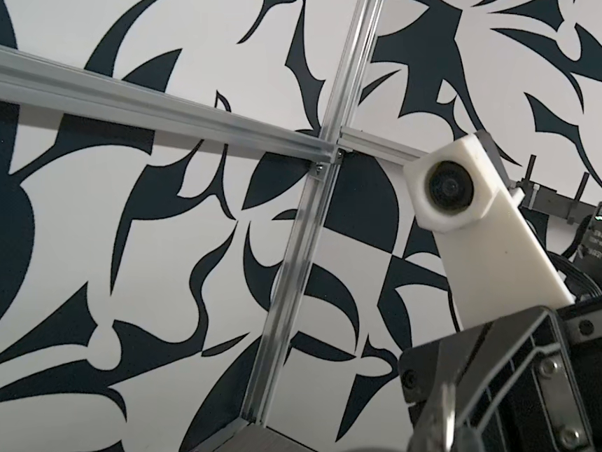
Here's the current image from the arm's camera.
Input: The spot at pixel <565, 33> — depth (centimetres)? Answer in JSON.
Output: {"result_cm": 62.2}
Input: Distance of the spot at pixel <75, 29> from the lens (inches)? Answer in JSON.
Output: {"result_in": 16.5}
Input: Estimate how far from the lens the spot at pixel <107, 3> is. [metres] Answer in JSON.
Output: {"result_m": 0.431}
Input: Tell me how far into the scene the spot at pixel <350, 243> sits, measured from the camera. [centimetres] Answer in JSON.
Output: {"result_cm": 79.8}
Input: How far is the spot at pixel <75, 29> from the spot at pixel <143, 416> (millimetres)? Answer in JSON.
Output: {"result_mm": 424}
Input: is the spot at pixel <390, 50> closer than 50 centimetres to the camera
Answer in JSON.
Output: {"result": false}
